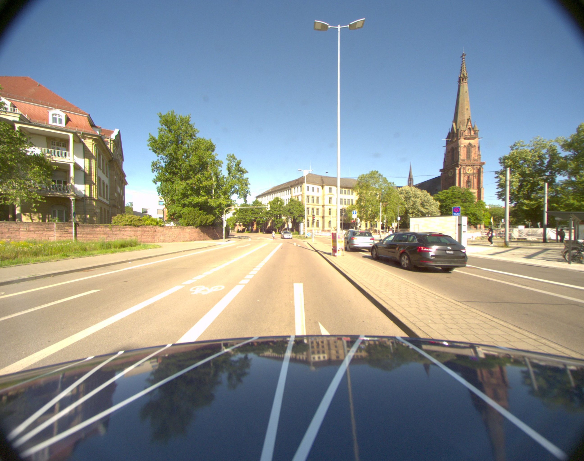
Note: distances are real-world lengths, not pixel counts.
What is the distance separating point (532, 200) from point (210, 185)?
189ft

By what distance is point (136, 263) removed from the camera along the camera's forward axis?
38.4 ft

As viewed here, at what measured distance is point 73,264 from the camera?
10568 millimetres

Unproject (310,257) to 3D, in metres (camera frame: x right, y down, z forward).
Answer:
(1.10, 1.52, 12.71)

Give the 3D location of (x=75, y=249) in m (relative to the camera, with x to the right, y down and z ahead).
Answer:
(-14.19, 1.05, 13.39)

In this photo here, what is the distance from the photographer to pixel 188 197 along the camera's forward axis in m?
32.4

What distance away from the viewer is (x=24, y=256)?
428 inches

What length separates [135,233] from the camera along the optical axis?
2386cm

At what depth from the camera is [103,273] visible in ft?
29.9

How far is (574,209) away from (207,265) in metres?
61.1

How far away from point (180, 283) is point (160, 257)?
913 centimetres

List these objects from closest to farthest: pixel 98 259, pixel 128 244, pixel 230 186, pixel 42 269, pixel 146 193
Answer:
1. pixel 42 269
2. pixel 98 259
3. pixel 128 244
4. pixel 230 186
5. pixel 146 193

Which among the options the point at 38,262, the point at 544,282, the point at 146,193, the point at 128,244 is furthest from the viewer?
the point at 146,193

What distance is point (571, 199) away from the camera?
1376 inches

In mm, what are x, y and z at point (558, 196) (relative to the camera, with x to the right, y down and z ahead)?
(45569, -6154, 35239)

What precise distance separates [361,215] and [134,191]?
261ft

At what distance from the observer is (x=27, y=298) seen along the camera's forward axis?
572 centimetres

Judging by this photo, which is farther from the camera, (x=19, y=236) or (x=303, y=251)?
(x=19, y=236)

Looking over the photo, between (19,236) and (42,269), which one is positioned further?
(19,236)

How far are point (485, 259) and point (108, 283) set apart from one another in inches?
711

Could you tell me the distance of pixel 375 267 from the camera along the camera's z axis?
8915 mm

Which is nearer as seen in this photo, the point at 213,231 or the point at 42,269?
the point at 42,269

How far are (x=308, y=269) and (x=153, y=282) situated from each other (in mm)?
5787
